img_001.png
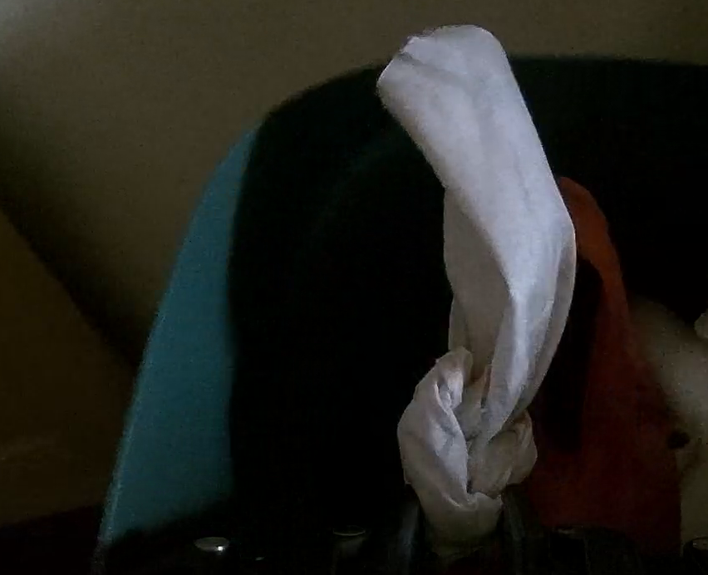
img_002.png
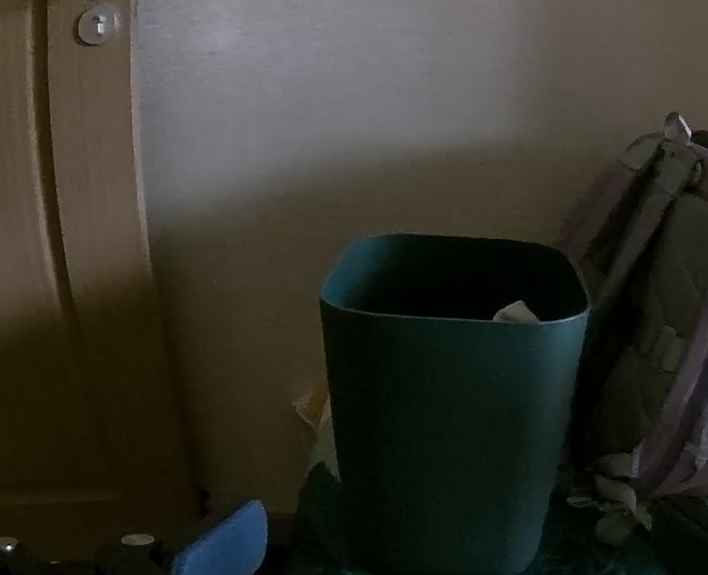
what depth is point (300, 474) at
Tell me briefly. Approximately 103.0 centimeters.
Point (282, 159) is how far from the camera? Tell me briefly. Looks like 84.3 centimeters.
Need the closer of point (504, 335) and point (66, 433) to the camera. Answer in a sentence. It looks like point (504, 335) is nearer.
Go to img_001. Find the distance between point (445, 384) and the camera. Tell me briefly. Depth: 12.9 centimeters.
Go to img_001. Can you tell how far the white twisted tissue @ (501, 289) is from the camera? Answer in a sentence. I'd say 12.5 centimeters.
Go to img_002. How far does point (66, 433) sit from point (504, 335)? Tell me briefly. Around 75.3 centimeters.
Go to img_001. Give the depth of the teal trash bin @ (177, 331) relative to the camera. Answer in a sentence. Its depth is about 13.7 centimeters.
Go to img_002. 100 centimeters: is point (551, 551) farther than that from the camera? no
